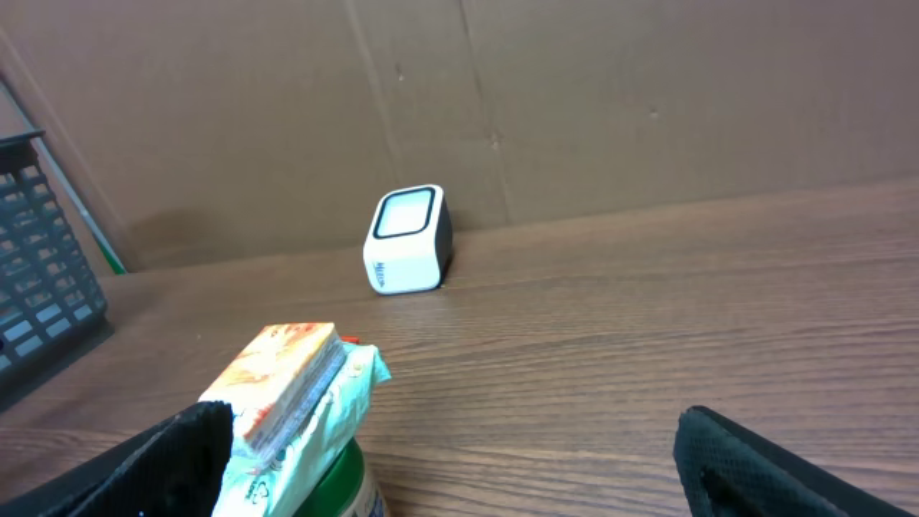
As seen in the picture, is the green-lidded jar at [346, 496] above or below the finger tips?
below
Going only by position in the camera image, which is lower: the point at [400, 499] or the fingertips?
the point at [400, 499]
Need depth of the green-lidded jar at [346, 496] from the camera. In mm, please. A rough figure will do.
232
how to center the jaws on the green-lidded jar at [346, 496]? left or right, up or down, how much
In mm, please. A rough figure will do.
55 left, 135 down
